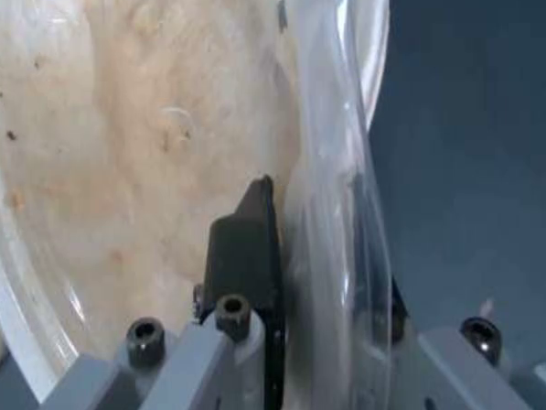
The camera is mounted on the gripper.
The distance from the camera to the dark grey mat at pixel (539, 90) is 14 cm.
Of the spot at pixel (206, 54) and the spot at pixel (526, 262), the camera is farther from the spot at pixel (206, 54).
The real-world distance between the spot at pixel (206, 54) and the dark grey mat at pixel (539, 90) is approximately 11 cm.
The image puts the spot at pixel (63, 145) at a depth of 15 cm.
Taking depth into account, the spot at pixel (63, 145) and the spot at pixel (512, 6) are 16 cm apart.
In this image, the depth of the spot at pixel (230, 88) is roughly 17 cm.
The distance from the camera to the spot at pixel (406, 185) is 15 cm.
